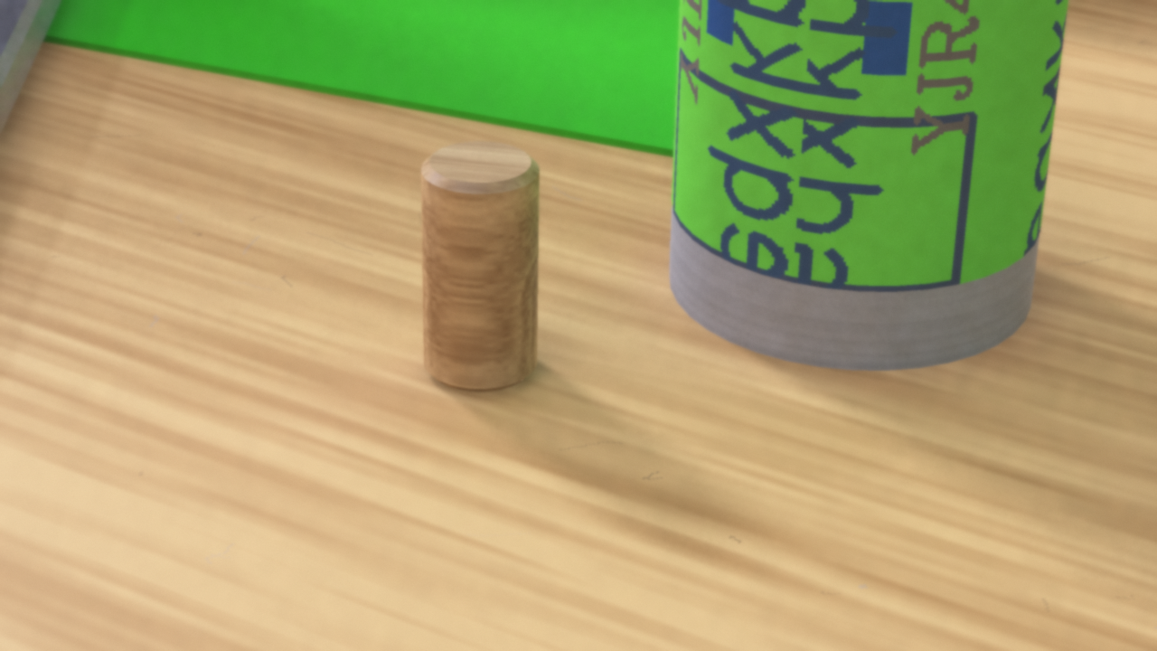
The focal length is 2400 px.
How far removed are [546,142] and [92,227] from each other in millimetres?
95

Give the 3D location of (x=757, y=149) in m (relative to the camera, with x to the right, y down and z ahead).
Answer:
(0.029, -0.029, 0.394)

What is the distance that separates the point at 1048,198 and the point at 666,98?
0.085 m

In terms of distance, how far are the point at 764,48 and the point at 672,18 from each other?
0.164m

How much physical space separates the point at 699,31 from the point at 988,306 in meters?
0.068

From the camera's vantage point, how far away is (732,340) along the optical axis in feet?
1.355

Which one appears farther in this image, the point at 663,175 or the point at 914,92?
the point at 663,175

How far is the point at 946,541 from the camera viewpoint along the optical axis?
359mm

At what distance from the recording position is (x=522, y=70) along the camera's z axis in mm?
517

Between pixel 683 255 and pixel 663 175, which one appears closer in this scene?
pixel 683 255

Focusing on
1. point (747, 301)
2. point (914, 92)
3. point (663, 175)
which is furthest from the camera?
point (663, 175)

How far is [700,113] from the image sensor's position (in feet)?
1.322

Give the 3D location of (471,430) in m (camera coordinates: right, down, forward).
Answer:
(-0.017, 0.017, 0.385)

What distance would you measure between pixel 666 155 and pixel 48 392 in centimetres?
14.5

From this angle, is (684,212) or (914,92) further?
(684,212)

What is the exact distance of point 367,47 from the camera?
1.732 feet

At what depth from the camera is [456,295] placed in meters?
0.387

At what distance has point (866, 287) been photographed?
39.8cm

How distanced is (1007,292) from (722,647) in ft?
0.349

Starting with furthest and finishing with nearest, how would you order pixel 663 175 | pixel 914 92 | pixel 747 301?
pixel 663 175 > pixel 747 301 > pixel 914 92

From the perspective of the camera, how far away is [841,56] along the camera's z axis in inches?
14.96

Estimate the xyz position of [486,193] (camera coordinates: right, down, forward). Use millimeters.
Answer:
(-14, -21, 378)

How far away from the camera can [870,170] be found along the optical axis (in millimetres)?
388
